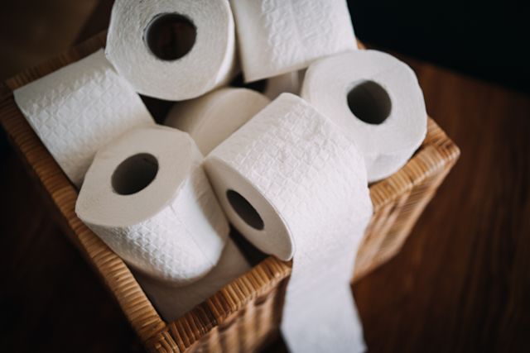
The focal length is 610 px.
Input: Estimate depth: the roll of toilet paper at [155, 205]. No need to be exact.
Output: Approximately 463 millimeters
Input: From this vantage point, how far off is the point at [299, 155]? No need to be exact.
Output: Approximately 474 millimeters
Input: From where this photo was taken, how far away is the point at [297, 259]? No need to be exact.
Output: Approximately 493 millimeters
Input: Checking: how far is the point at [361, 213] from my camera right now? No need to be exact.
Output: Approximately 506 millimeters
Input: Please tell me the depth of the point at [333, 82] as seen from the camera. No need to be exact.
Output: Approximately 516 millimeters
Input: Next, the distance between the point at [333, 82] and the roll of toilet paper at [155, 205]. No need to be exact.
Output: Approximately 183 millimeters
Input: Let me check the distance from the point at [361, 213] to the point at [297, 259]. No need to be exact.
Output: Approximately 66 millimeters
